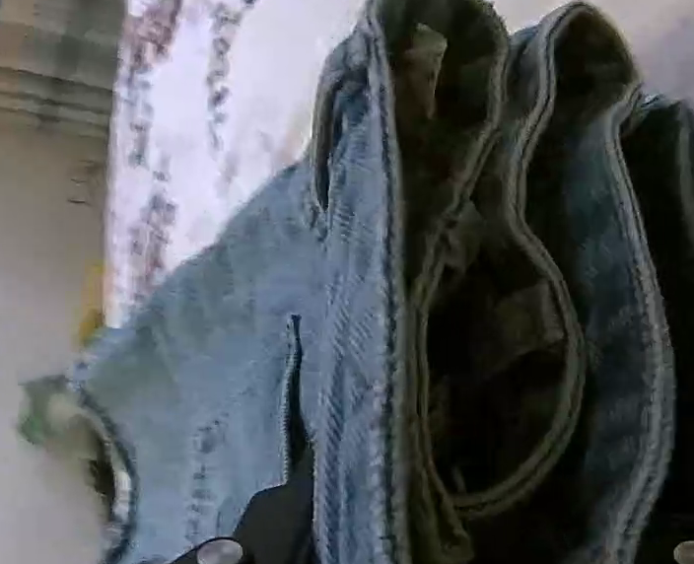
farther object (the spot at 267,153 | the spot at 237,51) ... spot at 237,51
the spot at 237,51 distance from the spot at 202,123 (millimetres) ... 92
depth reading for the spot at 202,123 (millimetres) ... 639
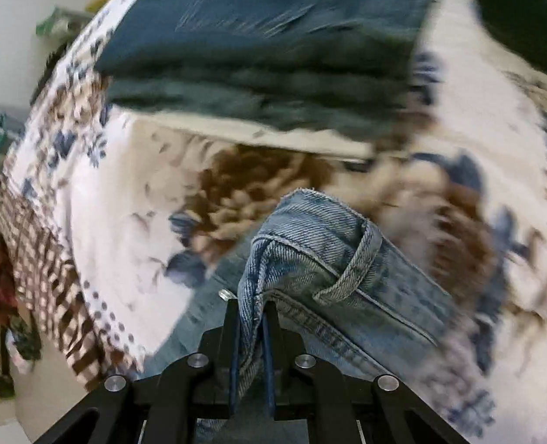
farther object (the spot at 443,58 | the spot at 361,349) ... spot at 443,58
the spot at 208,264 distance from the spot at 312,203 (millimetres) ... 143
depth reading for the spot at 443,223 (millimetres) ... 182
